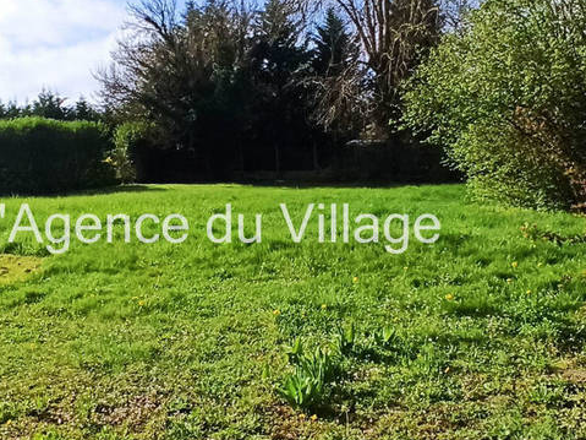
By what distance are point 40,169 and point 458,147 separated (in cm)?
1222

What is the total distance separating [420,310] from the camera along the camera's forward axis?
5.03 meters

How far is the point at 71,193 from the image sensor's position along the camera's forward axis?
1730 cm

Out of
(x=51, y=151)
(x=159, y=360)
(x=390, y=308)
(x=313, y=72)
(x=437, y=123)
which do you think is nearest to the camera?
(x=159, y=360)

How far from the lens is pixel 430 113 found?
12471 millimetres

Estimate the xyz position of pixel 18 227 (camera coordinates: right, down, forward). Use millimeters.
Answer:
(-4315, 116, 8735)

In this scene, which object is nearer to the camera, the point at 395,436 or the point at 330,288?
the point at 395,436

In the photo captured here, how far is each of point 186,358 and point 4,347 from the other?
4.61 feet

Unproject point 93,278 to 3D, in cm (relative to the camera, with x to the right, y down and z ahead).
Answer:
(-215, 63, 606)

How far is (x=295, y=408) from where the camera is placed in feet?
10.7

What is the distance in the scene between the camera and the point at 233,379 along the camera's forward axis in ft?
11.9

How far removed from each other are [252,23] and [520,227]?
69.7ft

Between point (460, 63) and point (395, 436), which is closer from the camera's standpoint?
point (395, 436)

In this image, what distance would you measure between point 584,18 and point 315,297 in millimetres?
6883

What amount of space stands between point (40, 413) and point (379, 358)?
84.4 inches

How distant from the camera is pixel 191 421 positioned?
307 cm

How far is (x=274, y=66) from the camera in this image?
27.0 m

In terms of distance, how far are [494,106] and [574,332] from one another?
252 inches

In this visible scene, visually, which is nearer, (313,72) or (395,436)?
(395,436)

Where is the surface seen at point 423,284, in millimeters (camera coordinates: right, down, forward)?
(1181, 612, 5807)

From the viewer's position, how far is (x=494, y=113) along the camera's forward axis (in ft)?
33.6

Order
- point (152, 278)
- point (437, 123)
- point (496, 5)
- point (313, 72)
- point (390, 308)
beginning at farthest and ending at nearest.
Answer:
point (313, 72), point (437, 123), point (496, 5), point (152, 278), point (390, 308)

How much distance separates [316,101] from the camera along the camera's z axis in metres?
22.3
